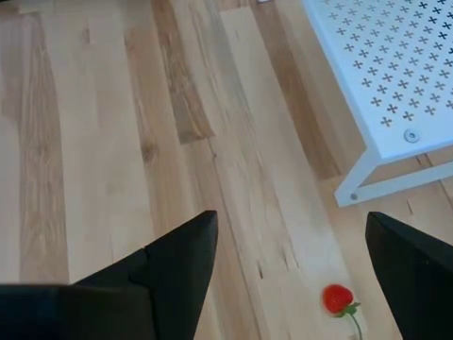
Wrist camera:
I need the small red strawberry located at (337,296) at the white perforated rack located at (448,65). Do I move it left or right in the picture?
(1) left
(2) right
2
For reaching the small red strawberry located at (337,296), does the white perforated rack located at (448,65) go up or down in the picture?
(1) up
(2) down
2
